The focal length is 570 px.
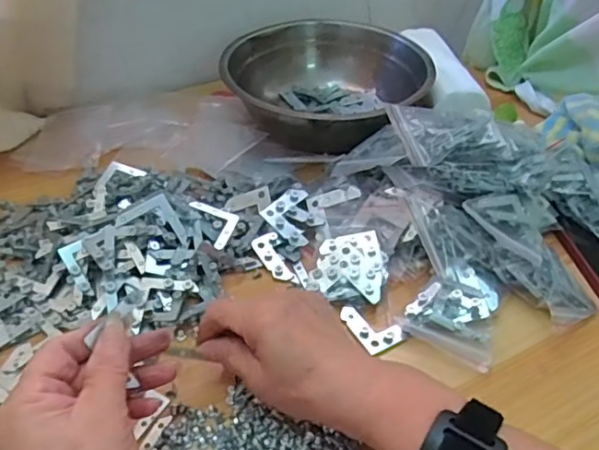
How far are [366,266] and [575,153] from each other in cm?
24.1

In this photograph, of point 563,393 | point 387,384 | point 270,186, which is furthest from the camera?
point 270,186

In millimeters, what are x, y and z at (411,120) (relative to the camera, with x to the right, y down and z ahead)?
(92, -86, 463)

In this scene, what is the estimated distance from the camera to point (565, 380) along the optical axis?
0.374 meters

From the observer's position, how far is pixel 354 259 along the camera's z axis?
0.435 metres

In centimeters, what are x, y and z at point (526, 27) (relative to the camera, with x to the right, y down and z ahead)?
(27.0, -23.5, 67.3)

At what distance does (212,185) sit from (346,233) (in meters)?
0.132

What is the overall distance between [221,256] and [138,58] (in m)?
0.309

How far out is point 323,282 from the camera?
430 millimetres

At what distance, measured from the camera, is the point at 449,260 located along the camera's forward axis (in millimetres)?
415

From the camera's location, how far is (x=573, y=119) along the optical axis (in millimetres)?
560

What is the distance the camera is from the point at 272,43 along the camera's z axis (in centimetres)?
63.8

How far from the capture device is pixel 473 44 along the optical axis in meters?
0.706

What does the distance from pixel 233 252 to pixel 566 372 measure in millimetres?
257

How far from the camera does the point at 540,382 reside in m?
0.374

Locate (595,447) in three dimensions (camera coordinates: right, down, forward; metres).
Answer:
(0.181, 0.136, 0.346)

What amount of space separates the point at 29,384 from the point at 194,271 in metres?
0.175

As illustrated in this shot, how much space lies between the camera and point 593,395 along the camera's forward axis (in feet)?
1.206

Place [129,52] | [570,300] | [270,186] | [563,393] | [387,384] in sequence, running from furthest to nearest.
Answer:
1. [129,52]
2. [270,186]
3. [570,300]
4. [563,393]
5. [387,384]

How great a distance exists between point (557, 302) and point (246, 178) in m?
0.274

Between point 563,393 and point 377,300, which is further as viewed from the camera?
point 377,300

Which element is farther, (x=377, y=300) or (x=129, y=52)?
(x=129, y=52)

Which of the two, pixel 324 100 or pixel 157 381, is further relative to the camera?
pixel 324 100
